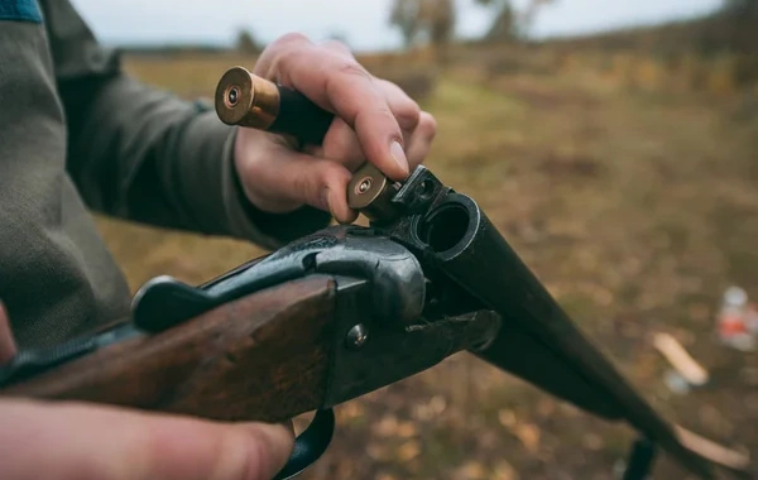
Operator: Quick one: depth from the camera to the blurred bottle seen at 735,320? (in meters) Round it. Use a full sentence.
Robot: The distance from the camera to the blurred bottle seen at 735,320 comes out to 2.5 metres.
